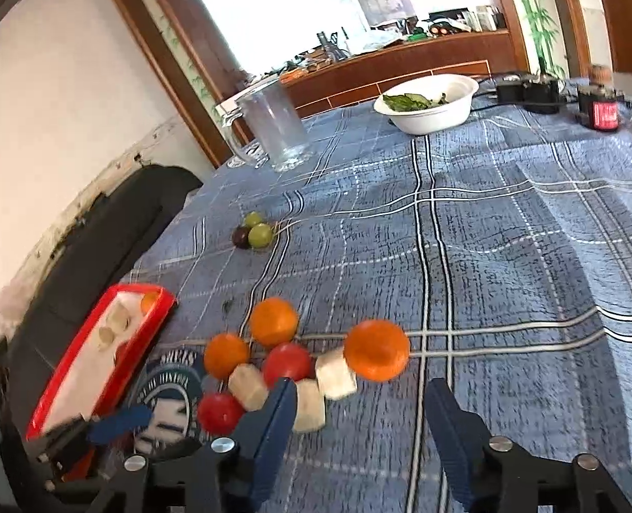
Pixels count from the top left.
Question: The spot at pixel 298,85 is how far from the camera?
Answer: 1.10 m

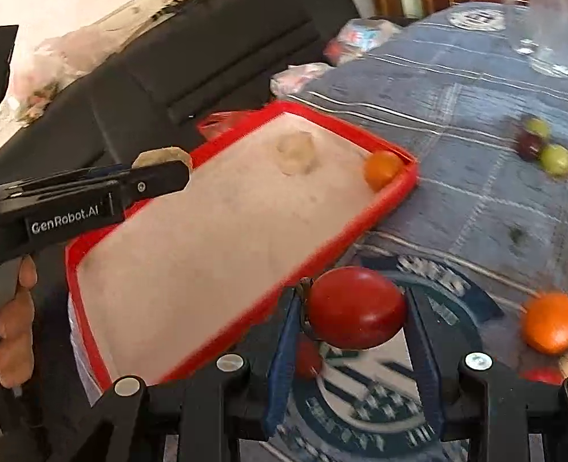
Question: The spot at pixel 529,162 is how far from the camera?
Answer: 0.25 m

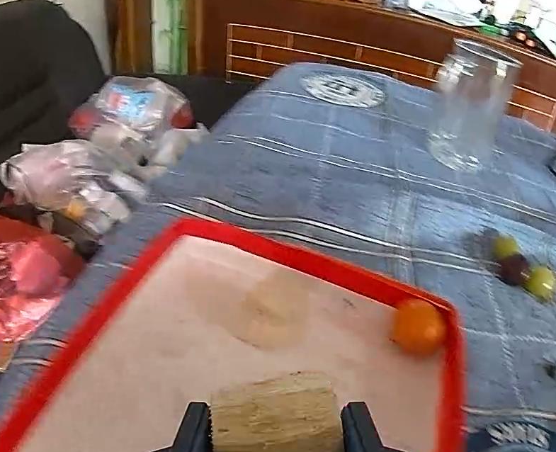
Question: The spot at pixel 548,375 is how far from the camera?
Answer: 0.26 m

